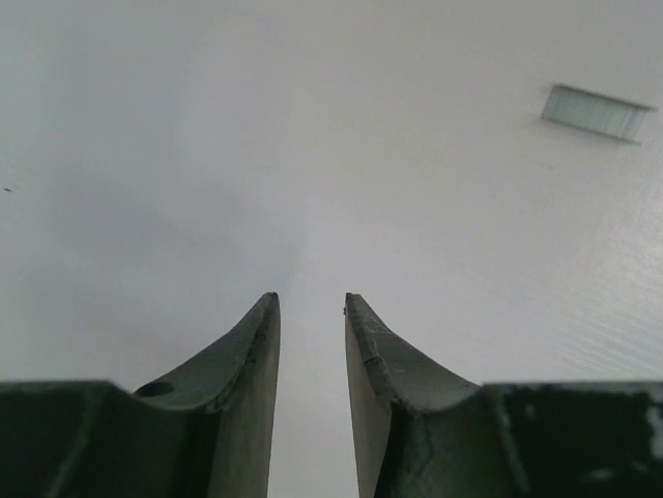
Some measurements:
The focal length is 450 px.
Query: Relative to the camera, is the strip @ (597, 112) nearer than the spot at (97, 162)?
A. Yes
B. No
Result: A
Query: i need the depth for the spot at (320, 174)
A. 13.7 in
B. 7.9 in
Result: B
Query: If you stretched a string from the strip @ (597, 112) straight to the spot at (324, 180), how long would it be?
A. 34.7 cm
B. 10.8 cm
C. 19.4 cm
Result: B
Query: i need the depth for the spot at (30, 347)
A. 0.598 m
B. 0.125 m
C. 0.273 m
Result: C
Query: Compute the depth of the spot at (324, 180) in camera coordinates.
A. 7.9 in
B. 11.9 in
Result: A
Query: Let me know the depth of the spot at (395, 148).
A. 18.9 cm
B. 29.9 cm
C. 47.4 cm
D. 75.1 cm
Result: A
